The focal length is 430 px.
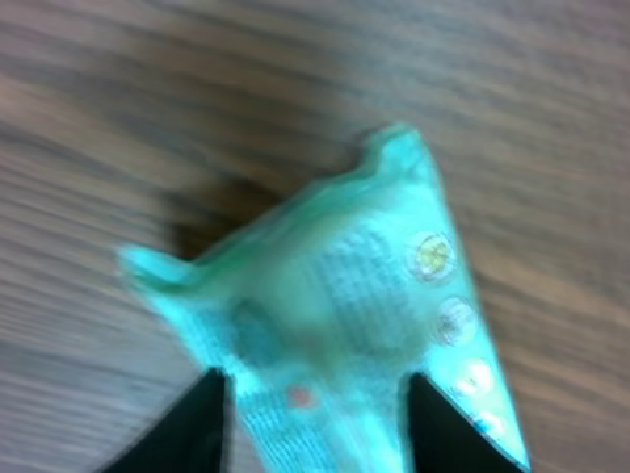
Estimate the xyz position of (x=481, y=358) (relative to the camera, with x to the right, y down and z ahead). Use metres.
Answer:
(0.051, 0.037, 0.128)

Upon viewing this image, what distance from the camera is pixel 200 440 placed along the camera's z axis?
7.0cm

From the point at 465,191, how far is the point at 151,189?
0.087 metres

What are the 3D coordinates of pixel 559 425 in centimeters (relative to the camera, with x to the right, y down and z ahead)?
(8.6, 6.6, 14.6)

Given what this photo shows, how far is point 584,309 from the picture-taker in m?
0.133

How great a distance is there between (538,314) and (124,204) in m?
0.128

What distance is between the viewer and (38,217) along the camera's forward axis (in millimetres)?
115

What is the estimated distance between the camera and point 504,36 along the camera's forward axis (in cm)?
10.8

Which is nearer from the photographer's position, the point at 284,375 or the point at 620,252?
the point at 284,375

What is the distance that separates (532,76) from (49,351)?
0.157m

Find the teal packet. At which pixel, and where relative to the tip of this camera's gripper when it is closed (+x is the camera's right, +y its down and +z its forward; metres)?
(332, 302), offset (0.002, -0.018, 0.010)

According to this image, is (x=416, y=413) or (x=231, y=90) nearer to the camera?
(x=416, y=413)

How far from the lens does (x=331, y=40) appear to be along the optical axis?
0.106 metres

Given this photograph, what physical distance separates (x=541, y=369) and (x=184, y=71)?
14.2cm

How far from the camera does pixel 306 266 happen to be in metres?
0.103

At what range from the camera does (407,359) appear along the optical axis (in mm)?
113

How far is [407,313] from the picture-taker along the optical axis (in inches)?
4.39

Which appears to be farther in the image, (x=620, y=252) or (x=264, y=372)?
(x=620, y=252)
